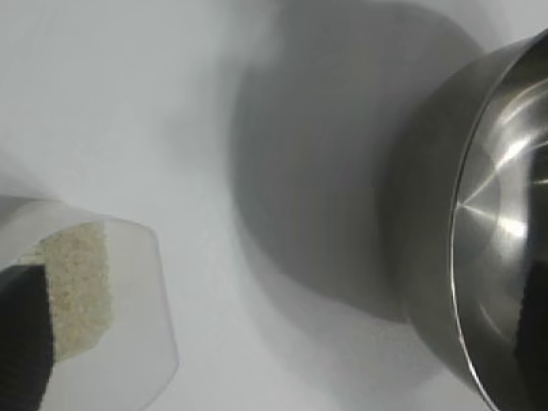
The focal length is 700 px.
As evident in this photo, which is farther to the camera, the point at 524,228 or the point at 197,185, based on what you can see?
the point at 524,228

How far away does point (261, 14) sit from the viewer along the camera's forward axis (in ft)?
1.16

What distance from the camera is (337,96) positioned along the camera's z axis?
380mm

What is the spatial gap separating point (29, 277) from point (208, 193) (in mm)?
231

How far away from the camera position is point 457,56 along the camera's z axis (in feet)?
1.40

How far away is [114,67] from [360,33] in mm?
144

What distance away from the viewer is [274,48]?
0.36m

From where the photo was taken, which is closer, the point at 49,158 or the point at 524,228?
the point at 49,158

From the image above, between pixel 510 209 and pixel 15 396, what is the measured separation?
371 millimetres

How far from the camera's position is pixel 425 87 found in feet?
1.36

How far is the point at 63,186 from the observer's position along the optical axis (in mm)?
310

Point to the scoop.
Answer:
(101, 327)

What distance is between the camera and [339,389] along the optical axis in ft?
1.34

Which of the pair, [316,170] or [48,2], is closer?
[48,2]

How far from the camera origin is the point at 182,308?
35.0cm

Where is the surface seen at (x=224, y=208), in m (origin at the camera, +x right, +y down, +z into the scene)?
(-0.025, 0.001, 0.355)

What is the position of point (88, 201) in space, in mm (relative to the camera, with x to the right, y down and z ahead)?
(-83, -2, 317)
